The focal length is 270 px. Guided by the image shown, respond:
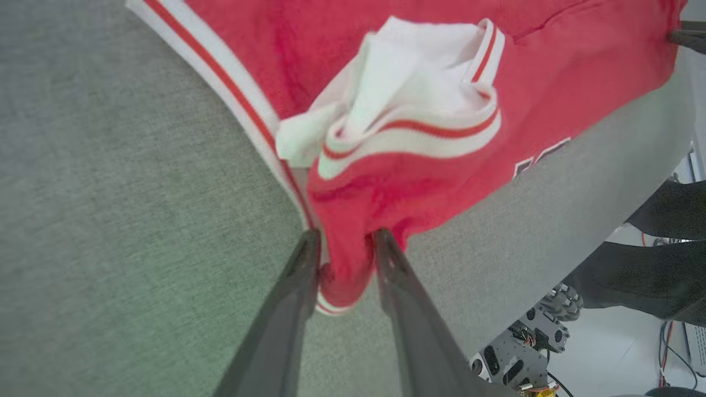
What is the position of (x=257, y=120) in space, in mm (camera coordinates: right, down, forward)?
(-40, -38, 113)

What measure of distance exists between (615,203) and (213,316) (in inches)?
15.57

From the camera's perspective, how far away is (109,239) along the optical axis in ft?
0.332

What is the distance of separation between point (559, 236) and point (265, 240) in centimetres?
25.2

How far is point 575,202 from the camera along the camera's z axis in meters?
0.245

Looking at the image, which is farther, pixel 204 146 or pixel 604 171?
pixel 604 171

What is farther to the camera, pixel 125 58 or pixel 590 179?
pixel 590 179

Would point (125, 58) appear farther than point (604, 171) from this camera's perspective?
No

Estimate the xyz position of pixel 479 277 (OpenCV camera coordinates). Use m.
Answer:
(0.091, 0.048, 0.193)

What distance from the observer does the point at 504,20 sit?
0.630 ft

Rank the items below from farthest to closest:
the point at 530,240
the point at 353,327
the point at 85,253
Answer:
the point at 530,240 > the point at 353,327 > the point at 85,253

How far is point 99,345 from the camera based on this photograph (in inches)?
3.95

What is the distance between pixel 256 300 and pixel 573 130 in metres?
0.288

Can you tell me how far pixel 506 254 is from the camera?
0.204 metres

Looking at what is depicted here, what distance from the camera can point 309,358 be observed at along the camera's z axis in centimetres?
13.8

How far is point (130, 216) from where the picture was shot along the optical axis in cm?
10.4

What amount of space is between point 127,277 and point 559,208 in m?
0.302

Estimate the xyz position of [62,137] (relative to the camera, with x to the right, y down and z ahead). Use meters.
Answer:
(-0.108, -0.027, 0.094)

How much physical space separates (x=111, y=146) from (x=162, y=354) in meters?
0.087

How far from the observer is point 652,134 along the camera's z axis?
1.101 feet

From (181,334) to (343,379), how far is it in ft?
0.290

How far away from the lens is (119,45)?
0.101 m

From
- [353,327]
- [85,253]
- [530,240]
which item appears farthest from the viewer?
[530,240]
